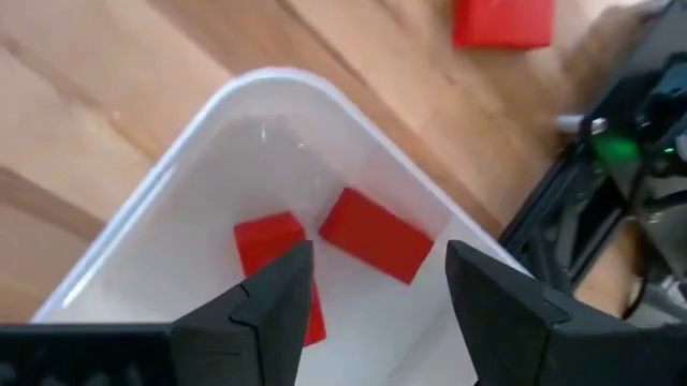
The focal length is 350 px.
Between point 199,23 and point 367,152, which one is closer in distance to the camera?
point 199,23

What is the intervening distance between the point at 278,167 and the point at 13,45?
11.2cm

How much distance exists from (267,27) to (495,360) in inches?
6.37

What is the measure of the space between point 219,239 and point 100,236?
0.051 meters

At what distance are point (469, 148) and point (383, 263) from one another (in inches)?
3.67

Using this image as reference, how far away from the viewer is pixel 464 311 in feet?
0.299

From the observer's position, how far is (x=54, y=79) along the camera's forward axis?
0.457 ft

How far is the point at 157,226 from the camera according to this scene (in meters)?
0.164

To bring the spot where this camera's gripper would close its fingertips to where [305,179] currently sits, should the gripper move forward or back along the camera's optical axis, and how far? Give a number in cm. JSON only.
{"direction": "forward", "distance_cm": 7.7}

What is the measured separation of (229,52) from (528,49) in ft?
0.601

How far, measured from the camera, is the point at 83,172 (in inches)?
5.89

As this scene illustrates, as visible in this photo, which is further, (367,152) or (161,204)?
(367,152)

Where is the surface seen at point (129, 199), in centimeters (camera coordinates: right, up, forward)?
(-9.9, -0.3, 15.6)

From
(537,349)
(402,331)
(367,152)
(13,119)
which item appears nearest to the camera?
(537,349)

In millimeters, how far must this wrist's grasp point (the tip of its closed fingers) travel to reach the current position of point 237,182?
95

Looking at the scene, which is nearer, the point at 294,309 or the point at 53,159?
the point at 294,309

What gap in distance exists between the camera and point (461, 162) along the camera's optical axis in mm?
223

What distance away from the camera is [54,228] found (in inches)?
5.91

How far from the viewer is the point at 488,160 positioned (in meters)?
0.231

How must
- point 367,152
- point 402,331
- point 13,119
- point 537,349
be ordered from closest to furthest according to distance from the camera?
1. point 537,349
2. point 13,119
3. point 367,152
4. point 402,331

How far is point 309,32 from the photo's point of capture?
0.172 meters

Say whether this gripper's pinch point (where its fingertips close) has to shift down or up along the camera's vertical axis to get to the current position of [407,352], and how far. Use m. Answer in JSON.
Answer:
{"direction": "down", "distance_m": 0.090}

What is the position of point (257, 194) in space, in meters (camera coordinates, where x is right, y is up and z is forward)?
(-0.047, 0.000, 0.178)

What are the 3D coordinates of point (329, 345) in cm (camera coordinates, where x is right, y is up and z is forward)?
(-1.3, -9.3, 21.4)

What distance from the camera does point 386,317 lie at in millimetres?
226

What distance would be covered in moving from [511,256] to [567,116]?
10.7 centimetres

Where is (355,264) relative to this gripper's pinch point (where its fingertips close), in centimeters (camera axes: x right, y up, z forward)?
(-0.7, -2.3, 9.9)
